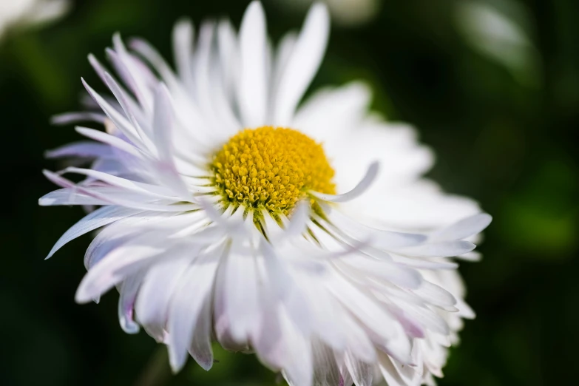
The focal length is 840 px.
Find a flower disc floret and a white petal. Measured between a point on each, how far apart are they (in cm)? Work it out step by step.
Flower disc floret: pixel (271, 169), depth ≈ 7.0 cm
White petal: pixel (302, 63), depth ≈ 8.3 cm
Gap in the image plane ≈ 1.1 cm
Depth gap = 8.3 − 7.0 = 1.3 cm
Distance = √(gap in the image plane² + depth gap²) = √(1.1² + 1.3²) = 1.7 cm
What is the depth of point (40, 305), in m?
0.09
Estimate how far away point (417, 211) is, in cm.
7.8
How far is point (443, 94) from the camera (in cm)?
10.4
